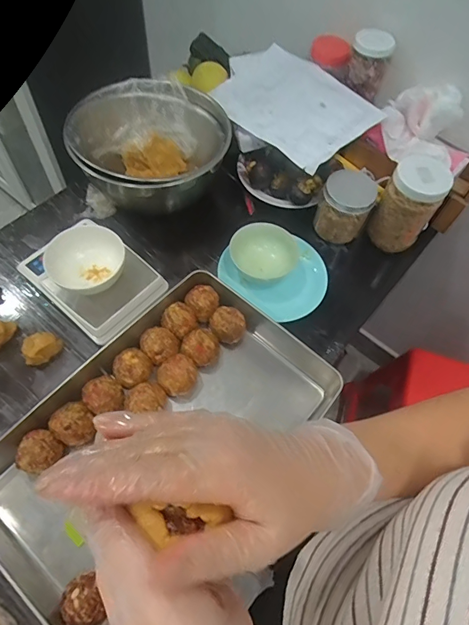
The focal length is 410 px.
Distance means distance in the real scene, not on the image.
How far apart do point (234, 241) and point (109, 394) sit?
30.8cm

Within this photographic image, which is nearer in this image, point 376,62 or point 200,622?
point 200,622

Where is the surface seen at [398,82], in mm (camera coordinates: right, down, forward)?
(293, -411, 726)

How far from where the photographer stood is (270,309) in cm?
67.5

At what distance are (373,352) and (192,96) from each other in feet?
3.439

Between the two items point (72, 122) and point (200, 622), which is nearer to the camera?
point (200, 622)

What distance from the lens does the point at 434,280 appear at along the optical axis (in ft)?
3.320

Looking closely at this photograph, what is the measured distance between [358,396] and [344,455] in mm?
1044

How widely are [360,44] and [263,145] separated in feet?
0.817

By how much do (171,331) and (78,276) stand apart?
0.169 m

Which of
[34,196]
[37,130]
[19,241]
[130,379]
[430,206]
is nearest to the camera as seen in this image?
[130,379]

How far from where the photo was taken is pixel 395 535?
0.833 feet

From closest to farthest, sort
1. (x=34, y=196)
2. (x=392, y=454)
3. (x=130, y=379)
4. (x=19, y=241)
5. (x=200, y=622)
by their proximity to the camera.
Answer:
(x=200, y=622) < (x=392, y=454) < (x=130, y=379) < (x=19, y=241) < (x=34, y=196)

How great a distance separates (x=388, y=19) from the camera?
654 mm

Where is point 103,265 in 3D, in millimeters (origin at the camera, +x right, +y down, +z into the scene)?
(-204, -72, 631)

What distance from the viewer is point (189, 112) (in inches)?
29.97

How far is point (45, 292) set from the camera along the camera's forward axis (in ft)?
2.045

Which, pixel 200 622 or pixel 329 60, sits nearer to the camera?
pixel 200 622

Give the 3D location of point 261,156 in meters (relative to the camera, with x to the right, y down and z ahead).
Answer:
(0.051, -0.295, 0.768)

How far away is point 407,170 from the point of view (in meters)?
0.633

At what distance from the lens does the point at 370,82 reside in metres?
0.753

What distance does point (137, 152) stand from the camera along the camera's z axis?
745mm

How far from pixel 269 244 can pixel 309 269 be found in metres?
0.085
